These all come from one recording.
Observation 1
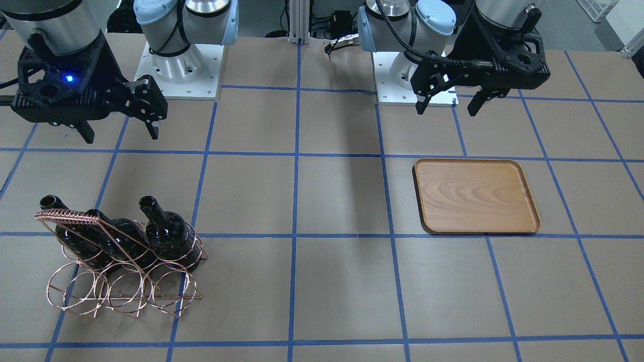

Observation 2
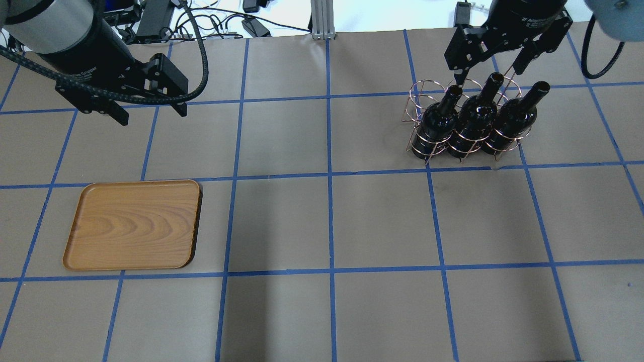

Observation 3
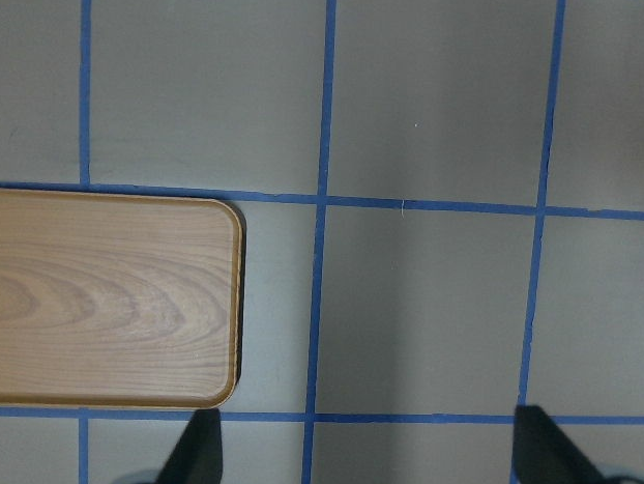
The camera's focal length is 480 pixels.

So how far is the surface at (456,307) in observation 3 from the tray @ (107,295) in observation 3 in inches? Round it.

15

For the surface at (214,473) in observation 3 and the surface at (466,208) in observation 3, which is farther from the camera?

surface at (466,208) in observation 3

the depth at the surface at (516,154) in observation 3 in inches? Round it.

20

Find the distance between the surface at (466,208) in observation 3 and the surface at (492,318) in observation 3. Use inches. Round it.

5

